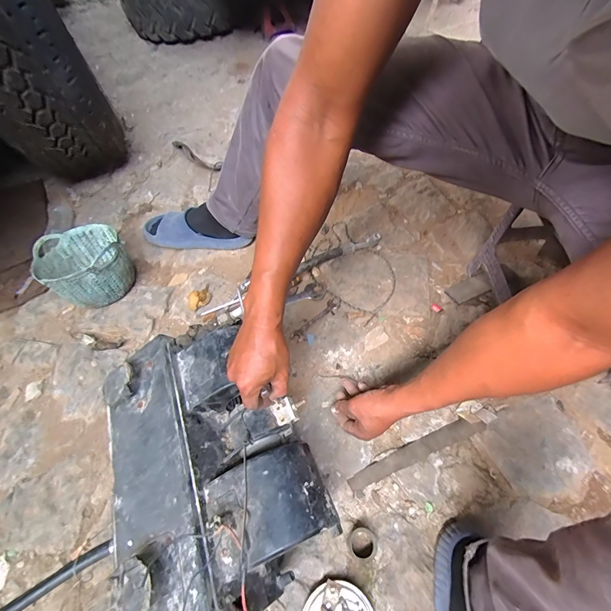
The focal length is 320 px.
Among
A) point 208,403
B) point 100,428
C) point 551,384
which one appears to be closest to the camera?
point 551,384

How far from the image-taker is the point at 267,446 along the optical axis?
0.45m

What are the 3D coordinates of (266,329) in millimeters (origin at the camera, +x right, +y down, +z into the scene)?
(-48, 29, 387)

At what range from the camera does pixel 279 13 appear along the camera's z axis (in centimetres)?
146.0

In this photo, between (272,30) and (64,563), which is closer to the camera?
(64,563)

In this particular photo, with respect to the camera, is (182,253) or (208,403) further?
(182,253)

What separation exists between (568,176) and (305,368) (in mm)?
510

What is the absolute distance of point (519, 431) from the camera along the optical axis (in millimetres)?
554

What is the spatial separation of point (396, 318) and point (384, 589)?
46.8 centimetres

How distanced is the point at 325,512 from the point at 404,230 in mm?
687

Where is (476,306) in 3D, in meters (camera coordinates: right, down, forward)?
(0.376, 0.002, 0.692)

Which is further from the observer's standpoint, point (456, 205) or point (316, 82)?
point (456, 205)

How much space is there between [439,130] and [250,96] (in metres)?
0.32

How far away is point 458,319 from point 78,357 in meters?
0.83

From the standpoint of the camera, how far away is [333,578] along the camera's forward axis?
0.46m

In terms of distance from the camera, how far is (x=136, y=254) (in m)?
0.86

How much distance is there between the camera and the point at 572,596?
0.785 ft

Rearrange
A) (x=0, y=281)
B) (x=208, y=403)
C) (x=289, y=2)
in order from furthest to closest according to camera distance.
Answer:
1. (x=289, y=2)
2. (x=0, y=281)
3. (x=208, y=403)

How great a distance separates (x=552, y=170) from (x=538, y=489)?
0.48 metres

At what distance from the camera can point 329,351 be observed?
0.67 metres

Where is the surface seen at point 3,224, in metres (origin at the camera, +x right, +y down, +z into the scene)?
(-0.926, -0.247, 0.966)

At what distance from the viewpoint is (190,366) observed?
495 mm

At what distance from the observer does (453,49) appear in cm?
39.2
